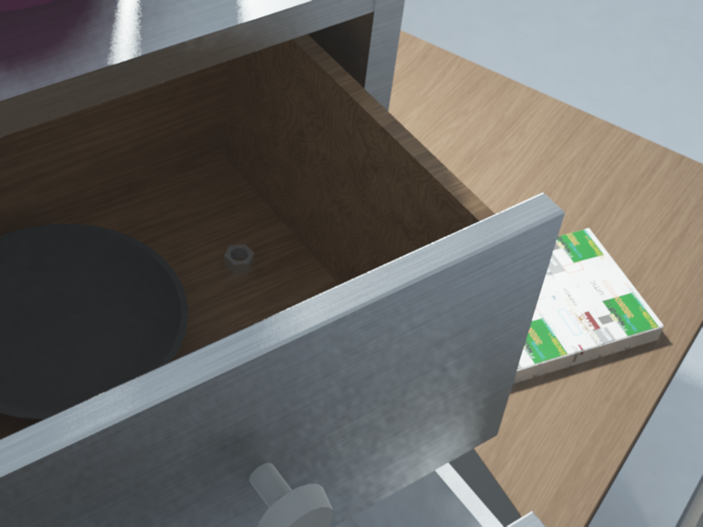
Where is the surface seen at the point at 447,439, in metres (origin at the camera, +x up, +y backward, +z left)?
(-0.073, -0.517, -0.040)

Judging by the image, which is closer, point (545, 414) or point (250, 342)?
point (250, 342)

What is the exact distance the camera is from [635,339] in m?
1.24

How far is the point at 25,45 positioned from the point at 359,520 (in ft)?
1.12

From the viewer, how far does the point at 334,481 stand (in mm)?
479

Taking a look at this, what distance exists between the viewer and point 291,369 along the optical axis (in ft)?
1.33

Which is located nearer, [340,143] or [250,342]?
[250,342]

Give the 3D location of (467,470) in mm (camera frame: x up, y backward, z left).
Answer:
(-186, -1116, -104)

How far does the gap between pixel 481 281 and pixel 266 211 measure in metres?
0.21

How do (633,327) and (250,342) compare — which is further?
(633,327)

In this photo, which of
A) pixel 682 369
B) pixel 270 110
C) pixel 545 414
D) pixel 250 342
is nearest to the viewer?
pixel 250 342

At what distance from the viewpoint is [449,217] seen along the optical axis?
1.619ft

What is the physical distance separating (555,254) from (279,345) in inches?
36.93

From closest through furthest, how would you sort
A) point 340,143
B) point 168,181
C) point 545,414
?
point 340,143 → point 168,181 → point 545,414

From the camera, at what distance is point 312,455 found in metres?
0.45

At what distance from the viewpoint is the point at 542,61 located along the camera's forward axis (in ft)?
9.30

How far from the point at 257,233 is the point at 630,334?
2.294 ft

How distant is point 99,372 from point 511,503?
629 mm

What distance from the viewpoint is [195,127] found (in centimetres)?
62.5

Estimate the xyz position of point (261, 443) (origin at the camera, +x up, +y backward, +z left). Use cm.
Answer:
(-6.2, -42.5, 3.1)

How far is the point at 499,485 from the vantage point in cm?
110.8

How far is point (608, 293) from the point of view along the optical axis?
1266mm

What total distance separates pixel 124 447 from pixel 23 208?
245mm
